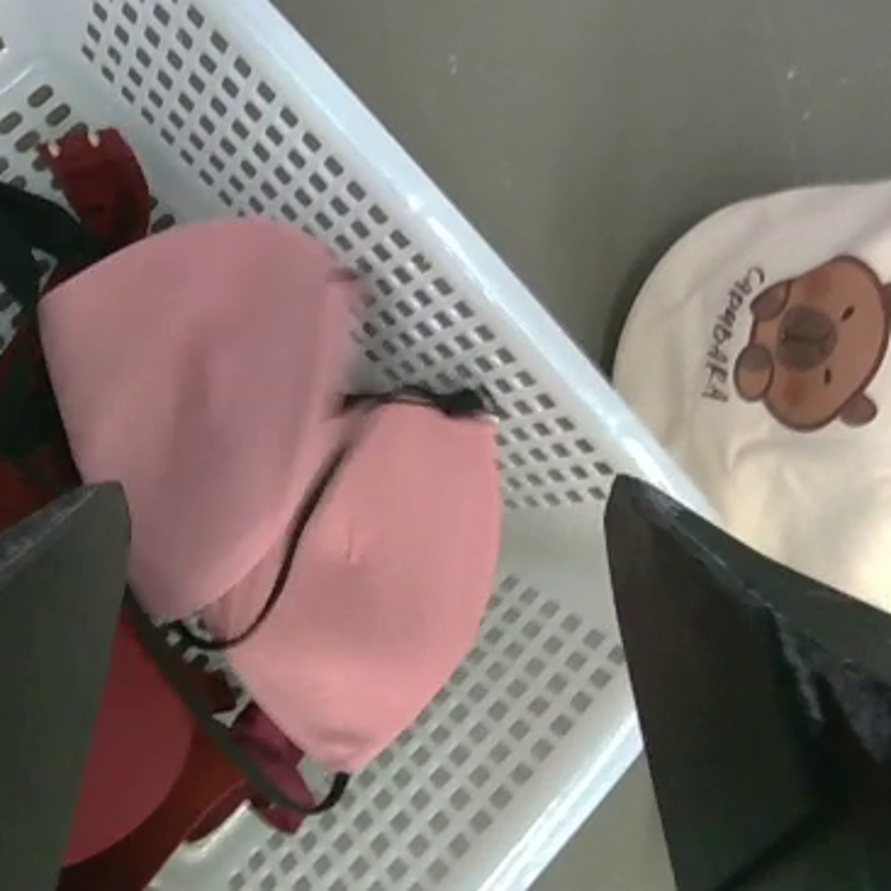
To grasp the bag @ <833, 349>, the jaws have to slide right.
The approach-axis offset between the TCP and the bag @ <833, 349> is 14 cm.
